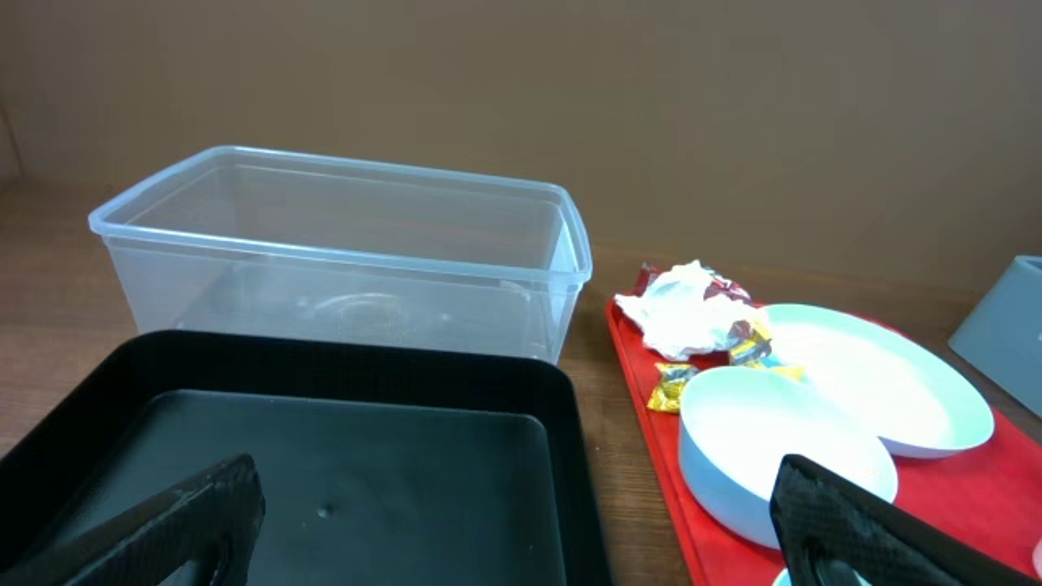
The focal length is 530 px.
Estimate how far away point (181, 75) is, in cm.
53.9
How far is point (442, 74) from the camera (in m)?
0.540
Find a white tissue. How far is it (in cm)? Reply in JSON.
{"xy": [686, 323], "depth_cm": 42.2}
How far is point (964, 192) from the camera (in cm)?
60.1
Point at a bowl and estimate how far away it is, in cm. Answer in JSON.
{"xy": [757, 417], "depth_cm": 34.7}
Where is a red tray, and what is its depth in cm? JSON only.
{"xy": [971, 494], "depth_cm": 34.8}
